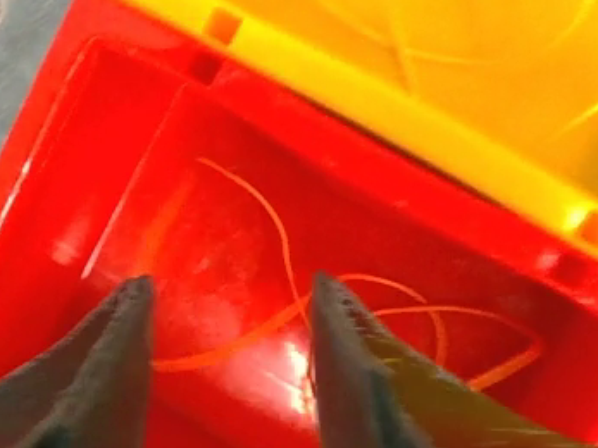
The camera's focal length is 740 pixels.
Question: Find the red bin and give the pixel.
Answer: (18, 174)

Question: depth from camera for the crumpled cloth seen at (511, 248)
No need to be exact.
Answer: There isn't a crumpled cloth in this view.

